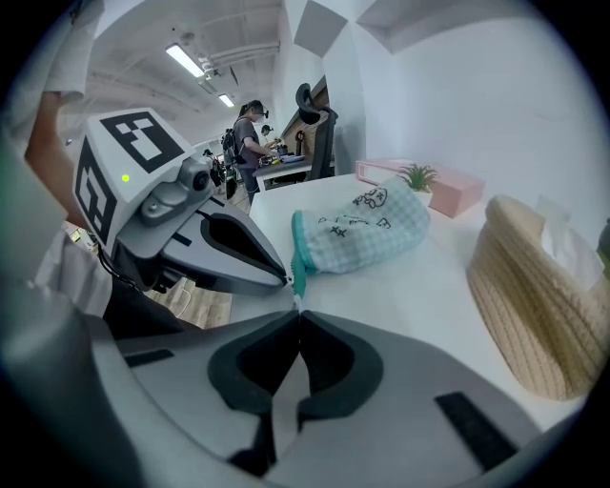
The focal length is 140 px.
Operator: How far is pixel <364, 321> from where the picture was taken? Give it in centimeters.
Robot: about 10.9 cm
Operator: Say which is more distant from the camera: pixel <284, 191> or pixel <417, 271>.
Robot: pixel <284, 191>
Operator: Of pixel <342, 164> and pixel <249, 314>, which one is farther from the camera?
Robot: pixel <342, 164>
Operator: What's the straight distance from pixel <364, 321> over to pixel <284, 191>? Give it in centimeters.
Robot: about 42.2 cm
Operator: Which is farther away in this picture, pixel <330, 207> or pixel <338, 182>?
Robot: pixel <338, 182>
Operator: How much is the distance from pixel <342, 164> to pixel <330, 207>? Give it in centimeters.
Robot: about 70.8 cm
